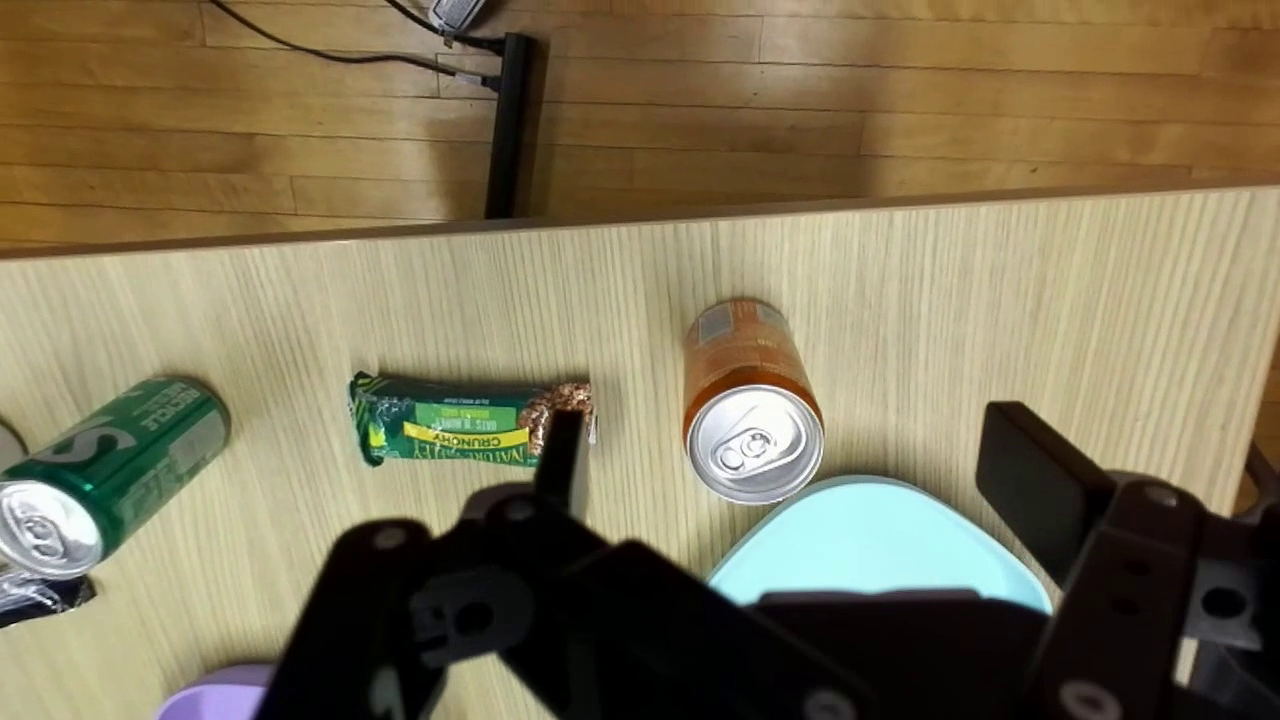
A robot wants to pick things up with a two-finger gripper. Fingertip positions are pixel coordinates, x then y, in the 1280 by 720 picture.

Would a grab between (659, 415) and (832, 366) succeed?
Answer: Yes

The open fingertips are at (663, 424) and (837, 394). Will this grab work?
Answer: Yes

